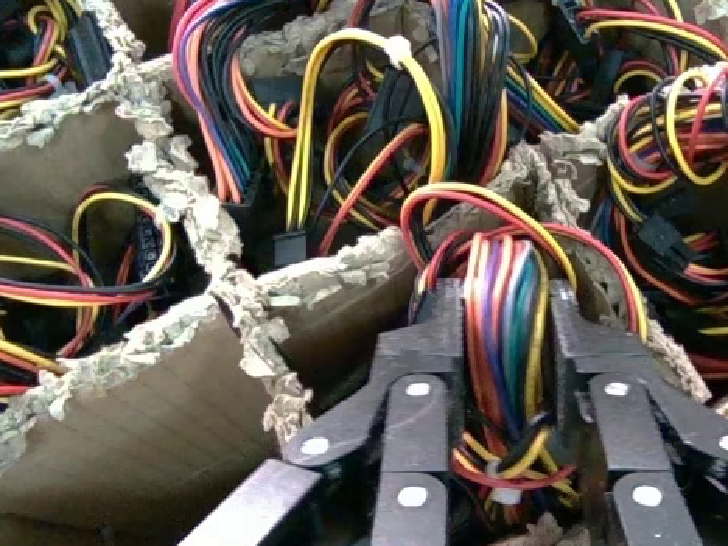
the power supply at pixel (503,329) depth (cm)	13.7
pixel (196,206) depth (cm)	19.5
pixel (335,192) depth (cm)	21.2
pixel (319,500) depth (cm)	9.1
